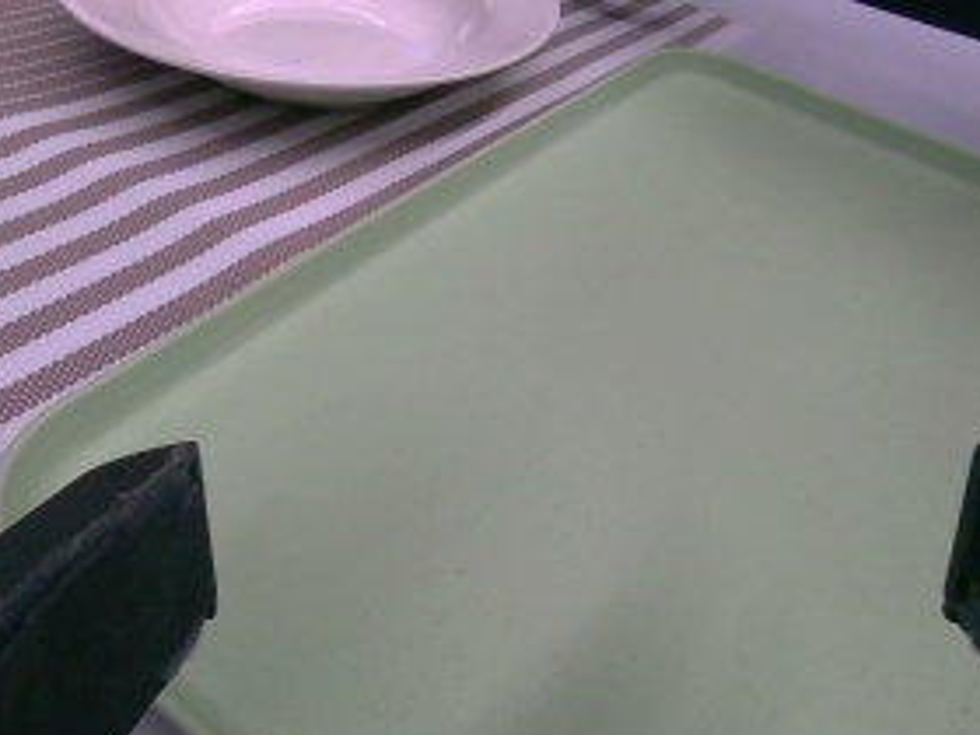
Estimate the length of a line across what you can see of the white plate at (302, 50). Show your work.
Real size ≈ 14.7 cm
Edges: (131, 52), (533, 52)
Apparent size = 533 − 131 = 402 px
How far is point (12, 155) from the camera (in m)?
0.27
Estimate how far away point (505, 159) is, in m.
0.30
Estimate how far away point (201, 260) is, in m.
0.25
